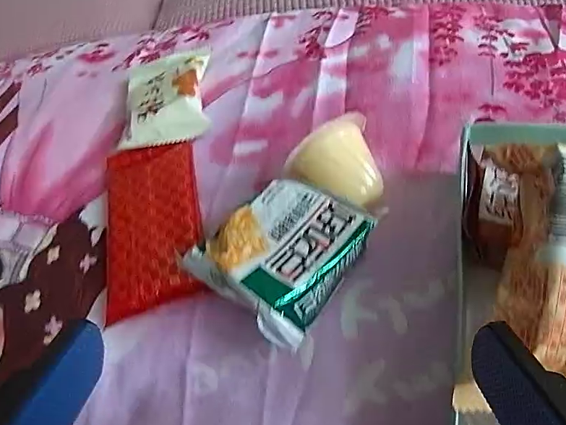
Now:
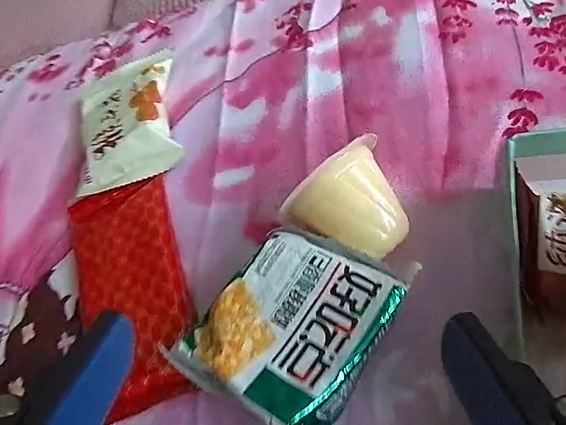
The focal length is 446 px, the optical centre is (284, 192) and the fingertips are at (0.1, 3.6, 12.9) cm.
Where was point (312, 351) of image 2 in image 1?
[297, 258]
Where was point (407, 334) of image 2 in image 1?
[373, 267]
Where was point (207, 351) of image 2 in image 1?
[215, 251]
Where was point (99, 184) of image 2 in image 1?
[137, 141]
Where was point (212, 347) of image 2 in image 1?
[219, 249]
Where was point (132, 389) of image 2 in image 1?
[143, 294]
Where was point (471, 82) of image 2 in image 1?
[449, 95]
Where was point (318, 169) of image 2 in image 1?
[316, 135]
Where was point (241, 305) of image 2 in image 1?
[247, 223]
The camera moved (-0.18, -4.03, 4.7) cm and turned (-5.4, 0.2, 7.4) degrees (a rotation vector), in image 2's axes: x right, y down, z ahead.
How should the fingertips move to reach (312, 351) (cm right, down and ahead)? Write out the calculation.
In image 1: (297, 258)
Lens distortion: small
Corrected for the turn = (297, 258) rotated by (5.4, -0.2, -7.4) degrees = (301, 214)
Shift in y = 214 - 351 = -137 px
Pixels from centre = 214 - 192 = 22 px
Depth = (focal length × move down - pixels from centre × move ahead) / shift = (446 × (-4.03) - 22 × 4.7) / (-137) = (-1797.38 - 103.4) / (-137) = -1900.78 / (-137) = 13.9 cm
Right of the camera ≈ 0.9 cm
Down from the camera ≈ 5.2 cm
Offset = (right, down, depth) - fingertips = (0.9, 5.2, 13.9) - (0.1, 3.6, 12.9) = (0.8, 1.6, 1.0) cm
Would the fingertips close on that exact spot? maybe
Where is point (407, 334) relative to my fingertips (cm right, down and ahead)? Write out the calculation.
In image 1: (373, 267)
Lens distortion: large, but it mostly cancels out here
Corrected for the turn = (373, 267) rotated by (5.4, -0.2, -7.4) degrees = (377, 213)
Shift in y = 213 - 334 = -121 px
Pixels from centre = 213 - 192 = 21 px
Depth = (focal length × move down - pixels from centre × move ahead) / shift = (446 × (-4.03) - 21 × 4.7) / (-121) = (-1797.38 - 98.7) / (-121) = -1896.08 / (-121) = 15.7 cm
Right of the camera ≈ 4.6 cm
Down from the camera ≈ 5.3 cm
Offset = (right, down, depth) - fingertips = (4.6, 5.3, 15.7) - (0.1, 3.6, 12.9) = (4.5, 1.7, 2.8) cm
Would the fingertips close on that exact spot? no
